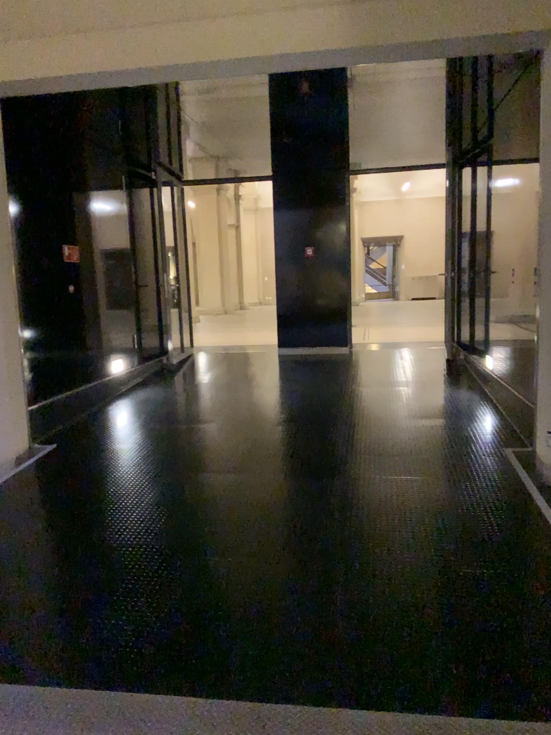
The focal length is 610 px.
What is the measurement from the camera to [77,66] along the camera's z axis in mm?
4328

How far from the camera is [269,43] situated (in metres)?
4.12

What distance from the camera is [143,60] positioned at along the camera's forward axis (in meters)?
4.28

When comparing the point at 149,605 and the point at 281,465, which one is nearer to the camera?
the point at 149,605

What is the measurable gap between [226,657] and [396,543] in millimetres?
1166

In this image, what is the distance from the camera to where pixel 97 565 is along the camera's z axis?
10.2 ft

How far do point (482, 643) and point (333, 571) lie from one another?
2.58 ft

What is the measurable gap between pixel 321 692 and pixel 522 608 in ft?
3.27

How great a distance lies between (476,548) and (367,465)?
1.16 metres

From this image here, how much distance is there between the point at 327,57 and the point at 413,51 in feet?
1.87

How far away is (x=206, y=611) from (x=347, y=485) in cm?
147

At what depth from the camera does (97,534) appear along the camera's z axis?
11.2 feet

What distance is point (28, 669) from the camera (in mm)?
2352

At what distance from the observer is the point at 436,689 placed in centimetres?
216

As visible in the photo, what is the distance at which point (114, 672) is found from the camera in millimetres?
2334

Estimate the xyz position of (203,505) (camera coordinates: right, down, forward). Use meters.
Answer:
(-0.43, 0.89, 3.74)

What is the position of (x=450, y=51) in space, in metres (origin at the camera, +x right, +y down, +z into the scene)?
(1.16, -2.03, 4.02)

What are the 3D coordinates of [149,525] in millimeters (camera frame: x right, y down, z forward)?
(-723, 959, 3529)

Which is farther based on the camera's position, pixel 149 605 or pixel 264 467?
pixel 264 467

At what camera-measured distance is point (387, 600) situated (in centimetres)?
269
